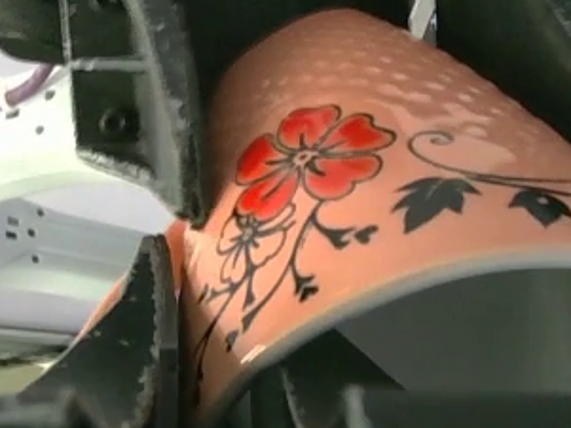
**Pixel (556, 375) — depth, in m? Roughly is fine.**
I'd estimate 0.14m.

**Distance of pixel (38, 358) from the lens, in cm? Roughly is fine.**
It's roughly 89cm from the lens.

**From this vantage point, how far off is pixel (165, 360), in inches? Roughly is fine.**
I'd estimate 3in.

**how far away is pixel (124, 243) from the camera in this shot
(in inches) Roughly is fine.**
I'd say 21in.

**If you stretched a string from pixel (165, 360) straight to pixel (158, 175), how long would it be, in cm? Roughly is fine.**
It's about 6cm.

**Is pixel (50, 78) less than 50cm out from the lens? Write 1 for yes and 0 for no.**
1

